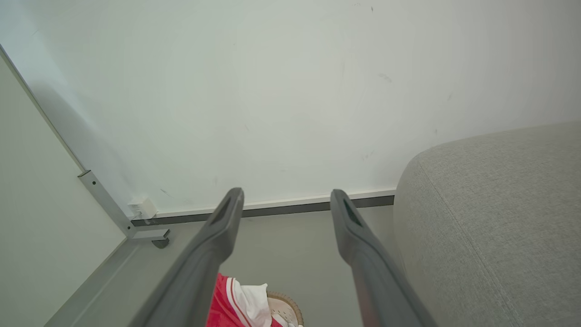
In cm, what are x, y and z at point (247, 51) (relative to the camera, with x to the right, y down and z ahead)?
(-11.7, -35.5, 60.6)

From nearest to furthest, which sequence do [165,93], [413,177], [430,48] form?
[413,177], [430,48], [165,93]

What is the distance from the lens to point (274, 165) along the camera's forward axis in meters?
0.797

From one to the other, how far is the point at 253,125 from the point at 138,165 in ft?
1.796

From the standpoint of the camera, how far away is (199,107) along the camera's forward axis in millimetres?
720

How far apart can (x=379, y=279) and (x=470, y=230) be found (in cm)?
27.5

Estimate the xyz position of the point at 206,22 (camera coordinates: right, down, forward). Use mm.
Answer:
(-221, -421, 581)

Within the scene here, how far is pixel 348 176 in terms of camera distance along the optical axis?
0.771m

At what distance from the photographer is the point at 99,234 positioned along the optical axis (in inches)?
31.73

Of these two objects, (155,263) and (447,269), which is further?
(155,263)

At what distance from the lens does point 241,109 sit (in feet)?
2.296

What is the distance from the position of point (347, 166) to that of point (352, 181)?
0.205 feet

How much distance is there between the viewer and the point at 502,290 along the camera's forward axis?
0.204 meters

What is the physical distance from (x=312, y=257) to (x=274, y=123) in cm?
43.9

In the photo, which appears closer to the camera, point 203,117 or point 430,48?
point 430,48

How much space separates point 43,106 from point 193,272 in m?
1.234

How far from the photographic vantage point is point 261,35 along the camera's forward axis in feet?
1.897

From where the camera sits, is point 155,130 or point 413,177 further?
point 155,130

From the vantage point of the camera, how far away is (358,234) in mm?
83

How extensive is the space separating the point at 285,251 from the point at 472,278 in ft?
1.862

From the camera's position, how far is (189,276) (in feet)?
0.221

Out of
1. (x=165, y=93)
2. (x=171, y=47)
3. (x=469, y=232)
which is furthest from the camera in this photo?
(x=165, y=93)

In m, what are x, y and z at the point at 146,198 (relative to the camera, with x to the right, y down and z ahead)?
(-0.644, 0.077, 0.994)
